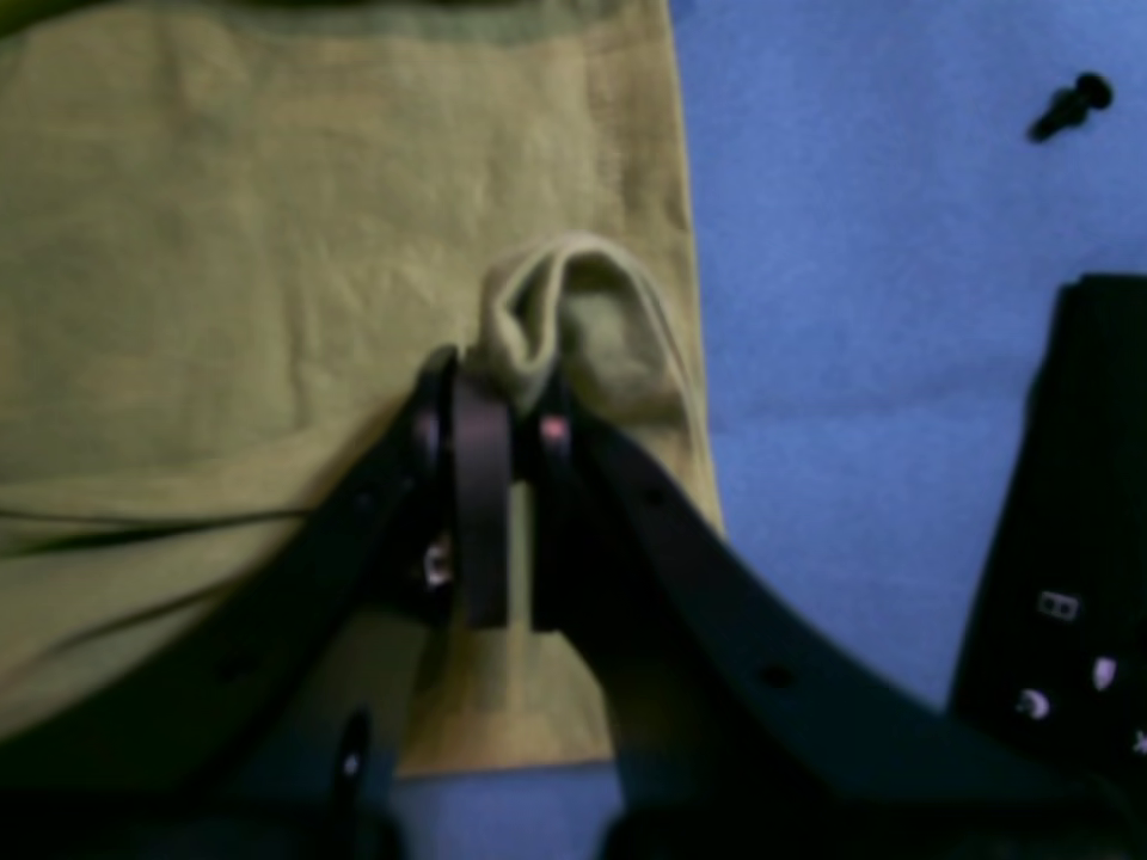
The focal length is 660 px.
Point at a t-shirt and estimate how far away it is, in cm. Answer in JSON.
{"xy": [100, 298], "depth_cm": 14.2}
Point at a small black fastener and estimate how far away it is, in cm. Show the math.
Location: (1069, 105)
Endpoints: (1027, 137), (1107, 81)
Size in pixels = √((1107 − 1027)² + (137 − 81)²) = 98 px
Actual size ≈ 2.0 cm
Distance from the camera = focal length × actual size ÷ size in pixels = 660 × 2.0 ÷ 98 = 13.5 cm
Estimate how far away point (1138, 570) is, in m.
0.127
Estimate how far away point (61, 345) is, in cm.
14.2
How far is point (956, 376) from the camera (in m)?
0.143
